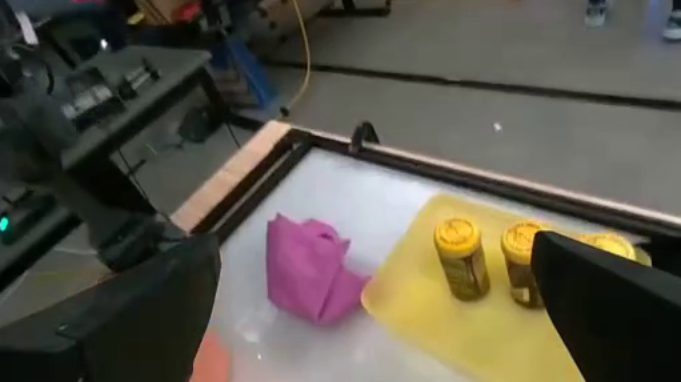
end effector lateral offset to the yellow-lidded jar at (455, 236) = Right 113 millimetres.
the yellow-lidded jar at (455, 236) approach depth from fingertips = 319 millimetres.
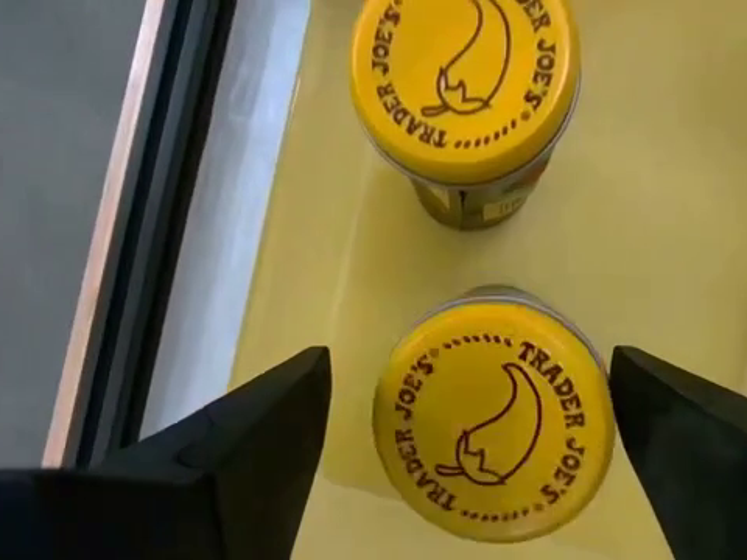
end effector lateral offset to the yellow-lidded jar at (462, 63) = Left 3 millimetres.
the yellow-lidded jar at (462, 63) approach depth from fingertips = 14 millimetres.
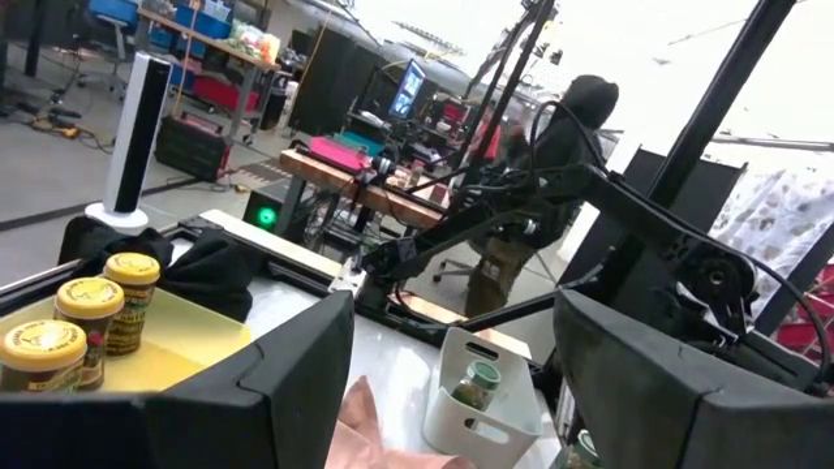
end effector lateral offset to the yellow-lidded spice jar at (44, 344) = Left 295 millimetres.
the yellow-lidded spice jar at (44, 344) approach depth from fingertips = 172 millimetres.
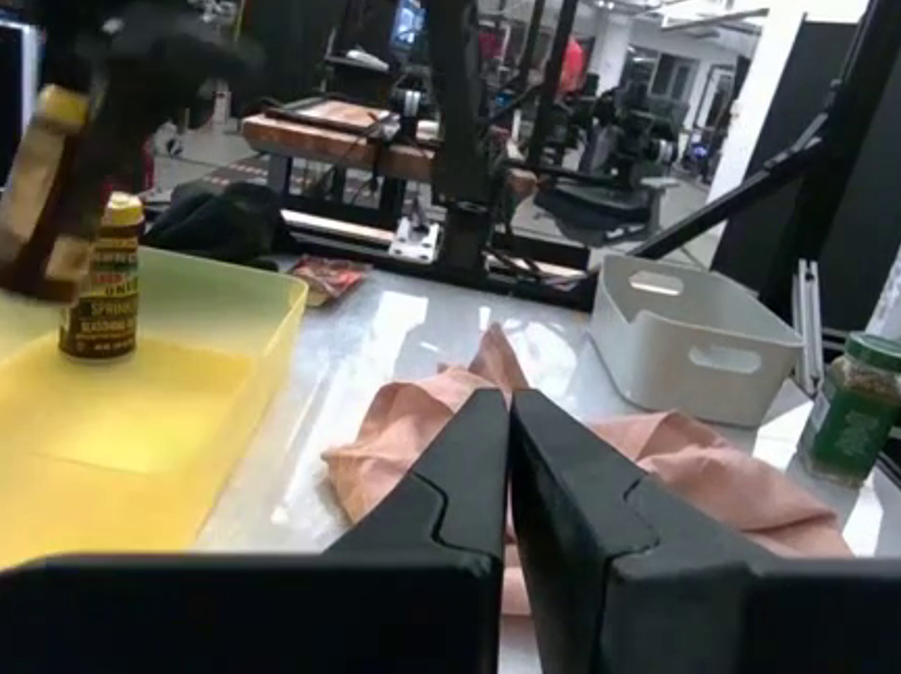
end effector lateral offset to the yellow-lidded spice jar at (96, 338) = Left 254 millimetres.
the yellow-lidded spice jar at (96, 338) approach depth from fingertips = 329 millimetres.
